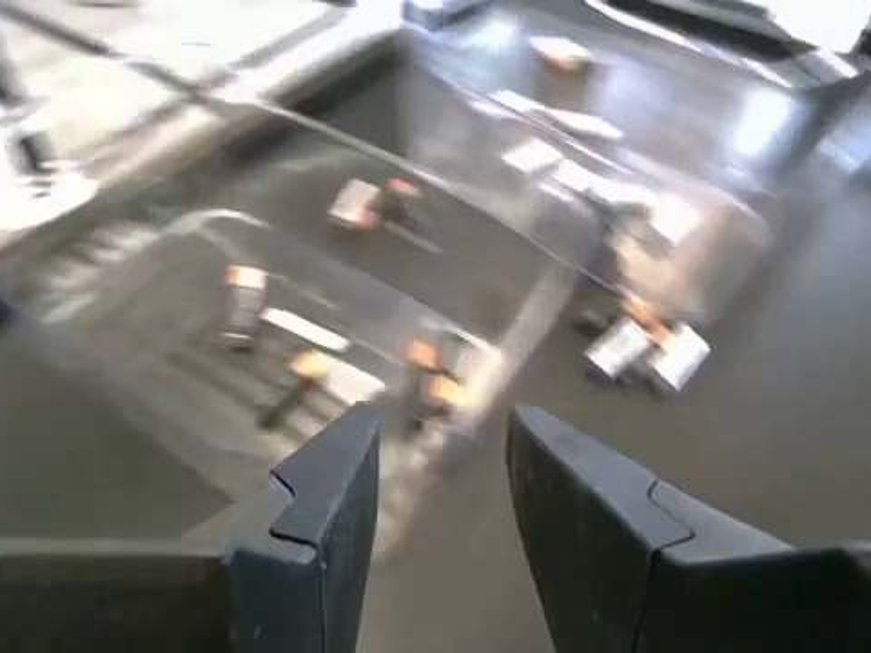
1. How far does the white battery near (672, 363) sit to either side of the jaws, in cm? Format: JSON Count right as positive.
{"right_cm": 14.2}
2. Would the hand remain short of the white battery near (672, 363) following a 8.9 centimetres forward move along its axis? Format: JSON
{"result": true}
